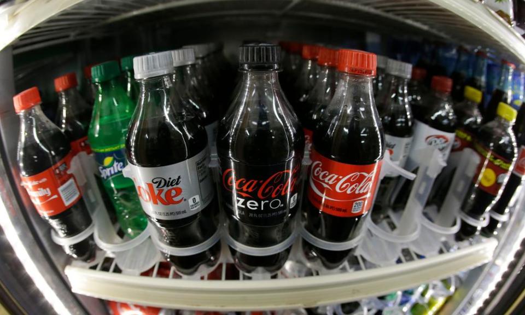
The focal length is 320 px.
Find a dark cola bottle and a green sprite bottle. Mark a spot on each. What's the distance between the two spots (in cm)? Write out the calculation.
Dark cola bottle: at (260, 162), depth: about 26.4 cm
Green sprite bottle: at (114, 145), depth: about 32.8 cm
Gap across the image: about 15.2 cm
Depth gap = 32.8 - 26.4 = 6.4 cm
Total distance = sqrt(gap across the image^2 + depth gap^2) = sqrt(15.2^2 + 6.4^2) = 16.5 cm
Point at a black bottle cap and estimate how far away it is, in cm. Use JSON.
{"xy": [259, 56], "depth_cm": 24.5}
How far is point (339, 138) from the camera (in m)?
0.288
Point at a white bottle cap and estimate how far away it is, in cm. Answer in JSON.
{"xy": [153, 65], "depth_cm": 25.2}
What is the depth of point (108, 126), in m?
0.333
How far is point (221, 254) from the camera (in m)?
0.358
